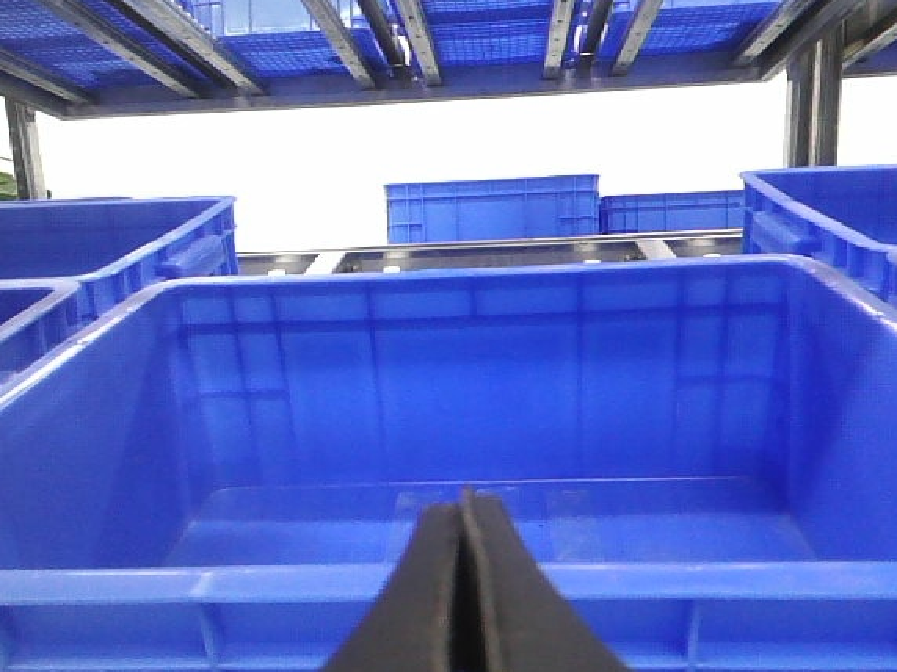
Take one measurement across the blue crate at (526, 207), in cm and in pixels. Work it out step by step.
Actual span: about 41.9 cm
Edge pixels: (387, 214), (597, 204)
Apparent span = sqrt((597 - 387)^2 + (214 - 204)^2) = 210 px
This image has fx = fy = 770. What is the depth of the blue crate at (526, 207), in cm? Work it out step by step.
Depth = focal length * actual span / apparent span = 770 * 41.9 / 210 = 153.6 cm
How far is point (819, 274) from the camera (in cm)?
45.7
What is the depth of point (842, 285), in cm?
43.2
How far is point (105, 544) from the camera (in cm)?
42.1
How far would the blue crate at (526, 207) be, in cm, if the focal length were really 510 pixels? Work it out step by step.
Depth = focal length * actual span / apparent span = 510 * 41.9 / 210 = 101.8 cm
